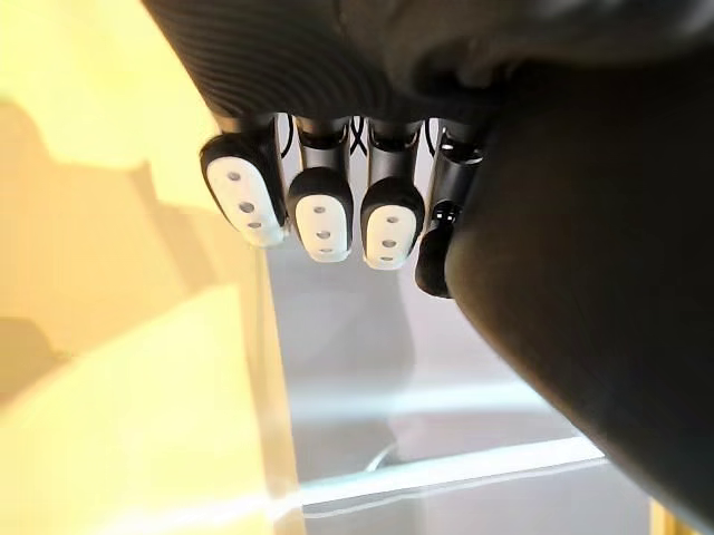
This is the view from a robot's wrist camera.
From the look of it, point x=219, y=381 is 13.9 cm from the camera.
Of the two, point x=104, y=55 and point x=515, y=101, the farther is point x=104, y=55.
Comparing how far point x=457, y=159 and point x=108, y=182 are from the camera, the nearer is point x=457, y=159.
The camera sees point x=141, y=250 at a depth of 12.4 cm.
Point x=457, y=202 sits 8.9 cm from the camera.
Point x=108, y=182 lies at a distance from point x=104, y=55 of about 4.4 cm.
The 3D distance between point x=219, y=381 and point x=457, y=202 comes to 11.7 cm.
